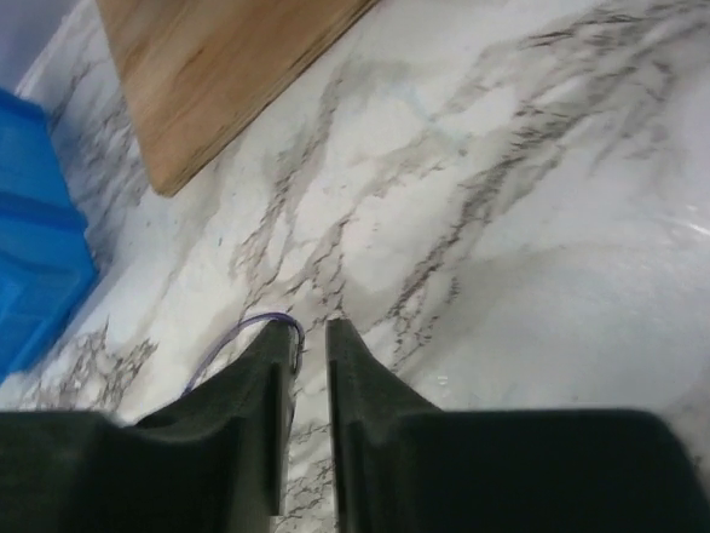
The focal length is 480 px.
The forward offset of the wooden board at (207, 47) from the gripper's fingertips along the tool axis is 21 centimetres.
In this image, the wooden board sits on the gripper's left.
Horizontally, the blue bin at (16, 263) is offset from the gripper to the left.
Moving straight along its axis, the tool tip reaches the level of the blue bin after 11 centimetres.
